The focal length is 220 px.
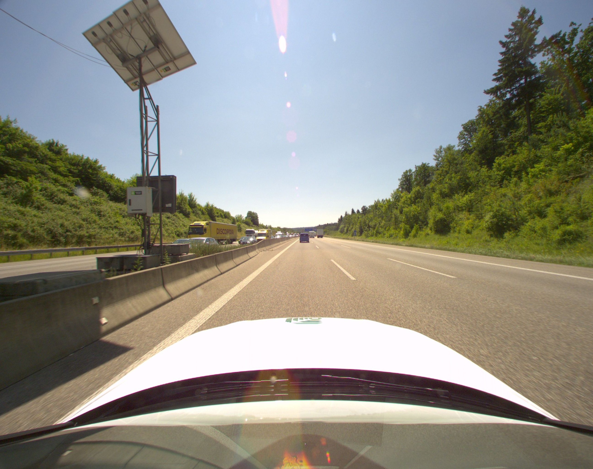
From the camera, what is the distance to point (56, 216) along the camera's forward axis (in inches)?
951

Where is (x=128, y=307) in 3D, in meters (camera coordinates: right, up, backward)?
(-3.18, -1.36, -4.10)

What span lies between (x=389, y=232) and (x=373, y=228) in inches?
483

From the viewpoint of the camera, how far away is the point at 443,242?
24.2 meters

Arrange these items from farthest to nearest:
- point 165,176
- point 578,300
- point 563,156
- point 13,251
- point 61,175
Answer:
1. point 61,175
2. point 563,156
3. point 13,251
4. point 165,176
5. point 578,300

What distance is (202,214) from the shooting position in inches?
3115

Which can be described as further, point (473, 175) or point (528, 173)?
point (473, 175)

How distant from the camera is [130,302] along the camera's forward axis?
420cm

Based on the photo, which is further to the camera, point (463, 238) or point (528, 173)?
point (528, 173)

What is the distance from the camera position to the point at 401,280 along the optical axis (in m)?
7.12

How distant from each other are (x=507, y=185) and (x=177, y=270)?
3620cm

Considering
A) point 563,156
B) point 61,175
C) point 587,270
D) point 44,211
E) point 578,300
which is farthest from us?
point 61,175

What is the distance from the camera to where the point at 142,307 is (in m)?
4.43

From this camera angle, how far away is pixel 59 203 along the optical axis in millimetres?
27320

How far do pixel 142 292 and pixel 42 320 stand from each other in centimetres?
178

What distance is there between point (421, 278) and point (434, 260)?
209 inches

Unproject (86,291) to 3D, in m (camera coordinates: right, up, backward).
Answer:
(-3.28, -0.88, -3.40)

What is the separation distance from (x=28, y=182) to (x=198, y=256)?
3525 centimetres

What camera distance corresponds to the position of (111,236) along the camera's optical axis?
94.6 feet

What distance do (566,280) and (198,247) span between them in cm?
1205

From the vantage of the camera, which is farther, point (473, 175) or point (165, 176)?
point (473, 175)

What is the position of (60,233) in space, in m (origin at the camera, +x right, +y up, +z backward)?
(-24.69, 0.00, -22.81)

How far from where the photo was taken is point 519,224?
1814 centimetres
